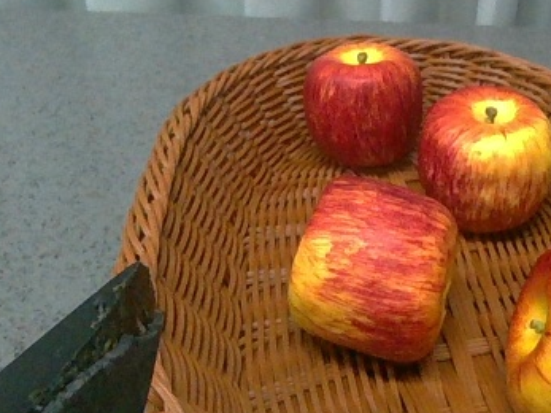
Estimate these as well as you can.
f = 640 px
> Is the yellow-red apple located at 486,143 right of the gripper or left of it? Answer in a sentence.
With the gripper as reference, the yellow-red apple located at 486,143 sits to the right.
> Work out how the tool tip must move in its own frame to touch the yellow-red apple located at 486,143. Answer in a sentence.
The fingertips will meet the yellow-red apple located at 486,143 after a gripper-frame move of 5.6 cm right, 8.3 cm down and 18.0 cm forward.
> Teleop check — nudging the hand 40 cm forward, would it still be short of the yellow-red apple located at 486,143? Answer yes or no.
No
